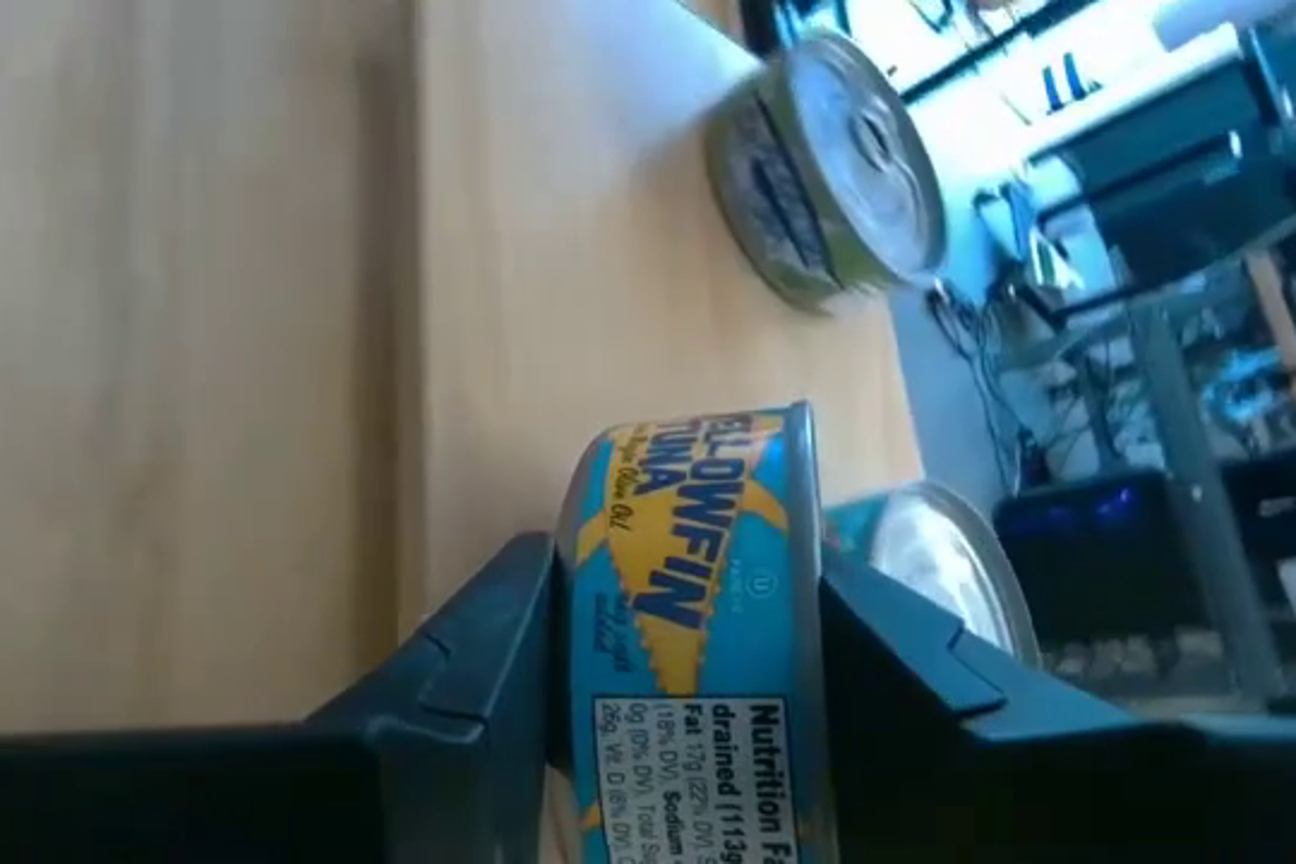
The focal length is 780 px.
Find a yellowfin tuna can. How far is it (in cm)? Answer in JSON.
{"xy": [687, 603], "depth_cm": 8.6}
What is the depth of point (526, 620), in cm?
7.8
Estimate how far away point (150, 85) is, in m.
0.172
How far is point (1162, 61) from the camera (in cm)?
313.2
